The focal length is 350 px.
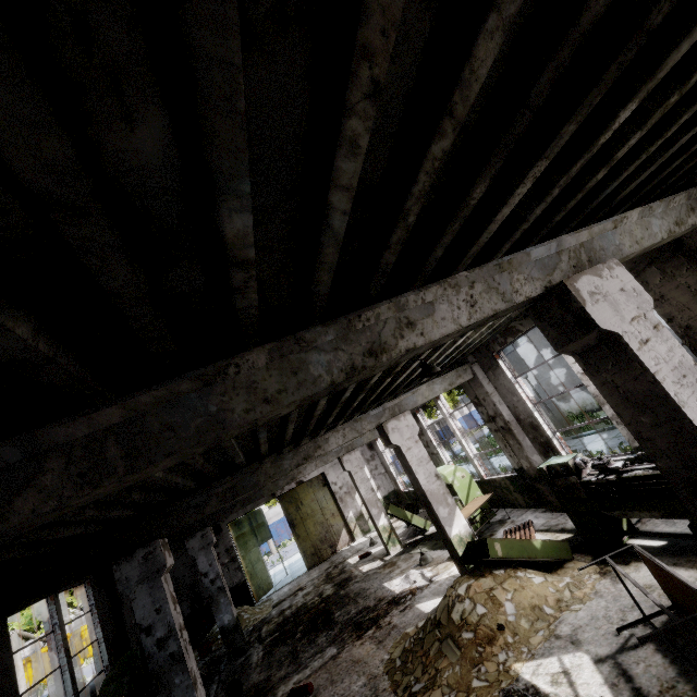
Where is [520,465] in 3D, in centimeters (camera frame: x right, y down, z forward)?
(484, 330, 983)

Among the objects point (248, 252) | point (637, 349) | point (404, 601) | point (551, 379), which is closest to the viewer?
point (248, 252)

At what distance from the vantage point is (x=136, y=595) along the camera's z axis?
249 inches

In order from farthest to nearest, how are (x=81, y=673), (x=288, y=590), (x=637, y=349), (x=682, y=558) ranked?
(x=81, y=673) → (x=288, y=590) → (x=682, y=558) → (x=637, y=349)

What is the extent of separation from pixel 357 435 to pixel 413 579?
14.8 feet

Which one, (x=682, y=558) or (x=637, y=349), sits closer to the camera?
(x=637, y=349)

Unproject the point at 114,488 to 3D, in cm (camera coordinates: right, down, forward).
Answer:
(-143, 86, 214)

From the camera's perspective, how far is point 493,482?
11227 mm

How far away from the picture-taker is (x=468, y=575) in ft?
21.4

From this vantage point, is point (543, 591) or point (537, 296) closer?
point (537, 296)

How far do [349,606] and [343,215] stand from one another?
11783 mm

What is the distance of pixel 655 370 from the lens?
3.00 meters

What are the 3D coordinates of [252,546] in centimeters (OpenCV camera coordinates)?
(-506, 1038, 1830)

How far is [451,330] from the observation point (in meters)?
2.91

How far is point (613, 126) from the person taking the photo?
2.37m

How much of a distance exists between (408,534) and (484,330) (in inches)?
405

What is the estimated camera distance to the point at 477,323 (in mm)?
3129

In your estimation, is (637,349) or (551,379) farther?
(551,379)

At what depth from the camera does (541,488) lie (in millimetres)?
9047

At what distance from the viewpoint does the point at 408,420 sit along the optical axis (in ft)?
28.7

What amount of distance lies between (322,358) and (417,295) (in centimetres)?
93

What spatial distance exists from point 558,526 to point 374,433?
298 inches

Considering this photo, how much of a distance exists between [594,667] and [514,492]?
6.59m
